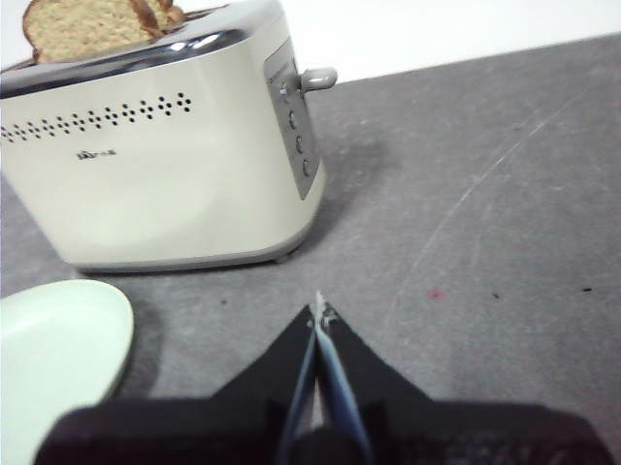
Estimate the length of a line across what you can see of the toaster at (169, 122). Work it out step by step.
Actual span ~ 18.0 cm
Edge pixels: (160, 37), (185, 268)
Span in the image = sqrt((185 - 160)**2 + (268 - 37)**2) = 232 px
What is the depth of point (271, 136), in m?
0.313
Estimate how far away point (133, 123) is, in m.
0.295
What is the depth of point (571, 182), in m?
0.366
